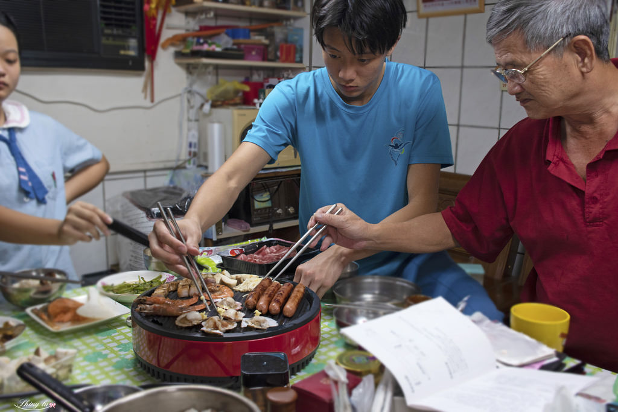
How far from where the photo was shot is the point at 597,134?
111cm

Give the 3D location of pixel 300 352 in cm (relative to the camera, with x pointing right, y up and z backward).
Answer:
(-2, -27, -97)

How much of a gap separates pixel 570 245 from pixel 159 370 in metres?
0.86

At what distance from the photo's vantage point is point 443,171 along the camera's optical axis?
124cm

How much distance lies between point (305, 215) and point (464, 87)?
1.53 ft

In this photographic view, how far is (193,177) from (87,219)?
0.46 m

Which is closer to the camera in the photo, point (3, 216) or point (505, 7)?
point (3, 216)

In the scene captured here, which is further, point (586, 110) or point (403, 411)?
point (586, 110)

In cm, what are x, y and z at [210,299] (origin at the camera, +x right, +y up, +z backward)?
(-20, -19, -103)

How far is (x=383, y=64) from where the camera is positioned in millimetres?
1193

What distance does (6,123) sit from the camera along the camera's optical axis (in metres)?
0.65

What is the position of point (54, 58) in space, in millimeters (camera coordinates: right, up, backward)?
(-361, 210, -735)

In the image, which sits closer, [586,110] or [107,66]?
[107,66]

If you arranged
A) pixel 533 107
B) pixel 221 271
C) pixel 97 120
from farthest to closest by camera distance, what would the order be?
1. pixel 221 271
2. pixel 533 107
3. pixel 97 120

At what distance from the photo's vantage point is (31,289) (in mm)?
745

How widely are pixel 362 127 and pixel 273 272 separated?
394mm

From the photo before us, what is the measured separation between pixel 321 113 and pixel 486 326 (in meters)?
0.62

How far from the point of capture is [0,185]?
66 centimetres

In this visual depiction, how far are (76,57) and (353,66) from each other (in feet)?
1.95

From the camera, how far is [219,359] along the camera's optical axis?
2.94ft

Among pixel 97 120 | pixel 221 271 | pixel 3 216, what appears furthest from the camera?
pixel 221 271

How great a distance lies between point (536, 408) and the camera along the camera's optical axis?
2.47ft

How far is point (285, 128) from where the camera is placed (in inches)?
52.4
